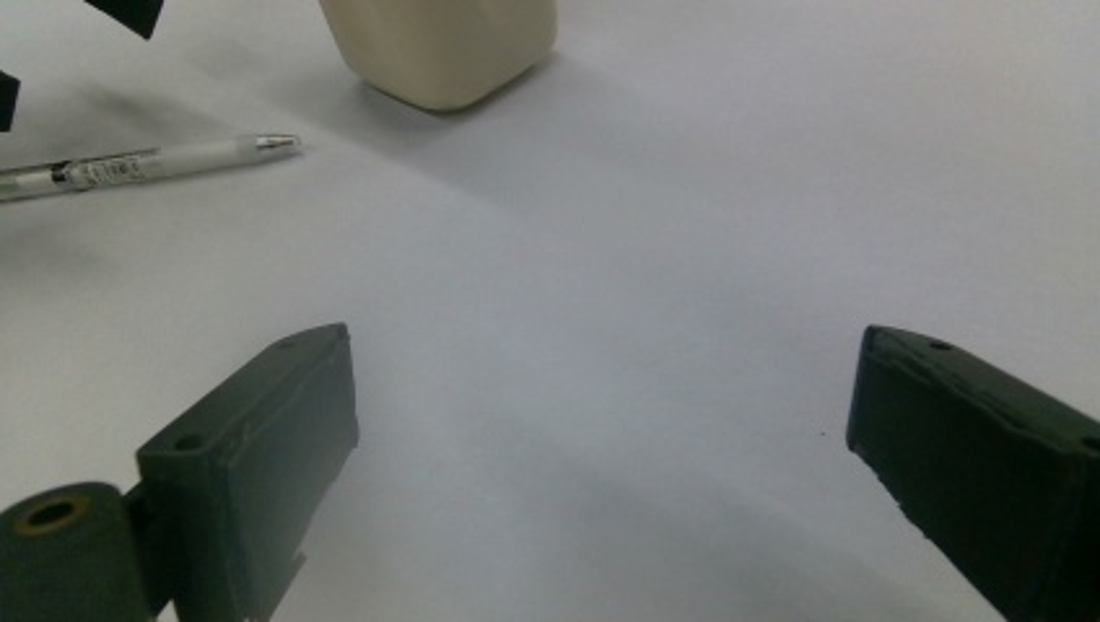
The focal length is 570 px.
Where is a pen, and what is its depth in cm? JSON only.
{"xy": [71, 174], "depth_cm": 22.2}
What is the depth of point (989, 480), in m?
0.066
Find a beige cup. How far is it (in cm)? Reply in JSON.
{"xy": [437, 50], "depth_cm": 21.0}
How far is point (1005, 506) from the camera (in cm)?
6.4
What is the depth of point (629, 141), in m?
0.216
